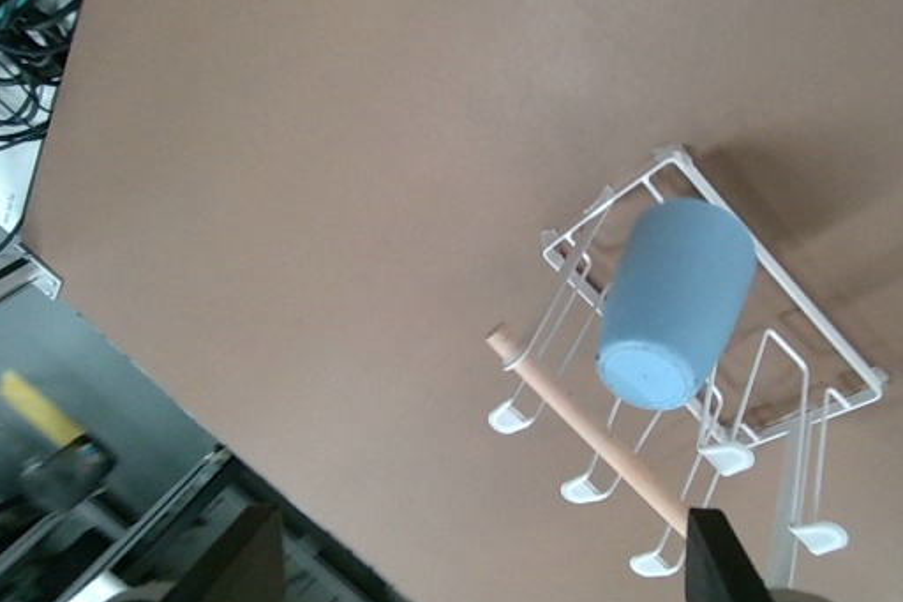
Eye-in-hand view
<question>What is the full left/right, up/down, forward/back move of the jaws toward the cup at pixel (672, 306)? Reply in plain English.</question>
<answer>Relative to the jaws and in their own frame, the cup at pixel (672, 306) is 0.082 m to the right, 0.038 m up and 0.181 m forward.</answer>
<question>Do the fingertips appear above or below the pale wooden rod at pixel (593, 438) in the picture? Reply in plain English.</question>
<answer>In the picture, the fingertips are below the pale wooden rod at pixel (593, 438).</answer>
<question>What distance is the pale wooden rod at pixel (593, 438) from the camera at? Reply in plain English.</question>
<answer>The pale wooden rod at pixel (593, 438) appears at a camera distance of 0.362 m.</answer>
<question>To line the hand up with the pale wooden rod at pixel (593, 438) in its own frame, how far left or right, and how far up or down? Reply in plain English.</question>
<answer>To center the pale wooden rod at pixel (593, 438) on the tool axis, the gripper moves 0.045 m to the right and 0.034 m down.</answer>
